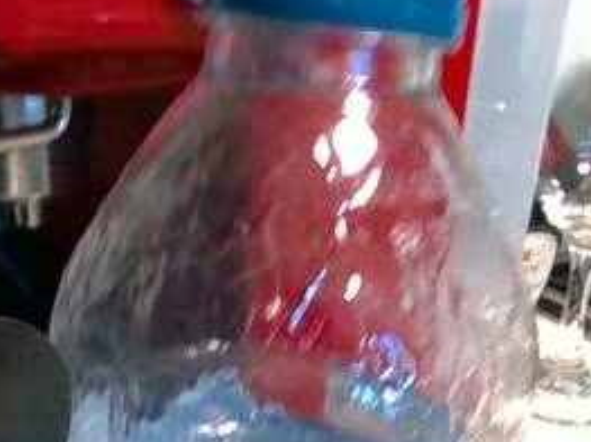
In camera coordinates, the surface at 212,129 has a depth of 4.4 inches.
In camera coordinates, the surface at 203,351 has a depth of 4.3 inches.
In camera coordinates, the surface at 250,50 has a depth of 4.3 inches.
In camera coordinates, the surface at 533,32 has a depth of 10.6 inches.
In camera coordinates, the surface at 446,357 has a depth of 4.3 inches.
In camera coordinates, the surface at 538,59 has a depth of 10.9 inches.
